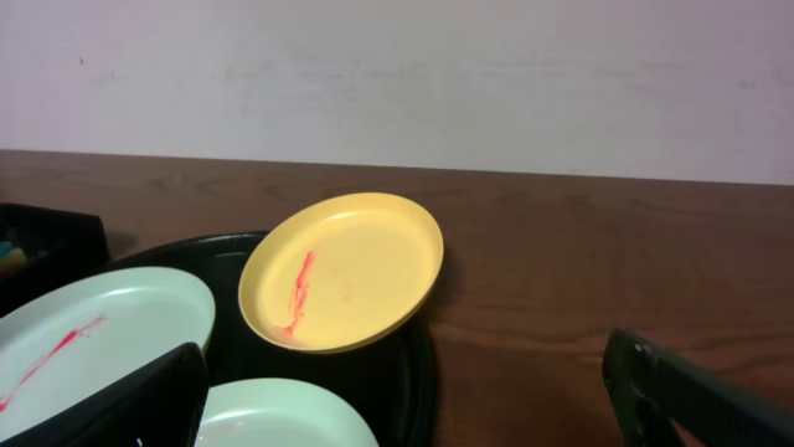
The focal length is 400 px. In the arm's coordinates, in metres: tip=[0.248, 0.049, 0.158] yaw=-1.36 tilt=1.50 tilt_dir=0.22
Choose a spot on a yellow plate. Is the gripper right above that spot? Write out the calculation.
Yellow plate: at (345, 270)
Going straight down, the gripper lands: below the picture
Offset right in the picture ~ -0.052 m
Offset up in the picture ~ 0.233 m
Picture right, in the arm's axes = (cos(yaw), sin(yaw)) = (cos(-1.36), sin(-1.36)) = (0.209, -0.978)
Picture up, in the arm's axes = (-sin(yaw), cos(yaw)) = (0.978, 0.209)
Move = offset right * picture right + offset up * picture up = -0.052 * (0.209, -0.978) + 0.233 * (0.978, 0.209) = (0.217, 0.100) m
Target = tip + move = (0.248, 0.049) + (0.217, 0.100) = (0.465, 0.149) m
Distance to move = sqrt(0.217**2 + 0.100**2) = 0.239 m
Lined up (within 0.02 m)? 0.239 >= 0.02, so no
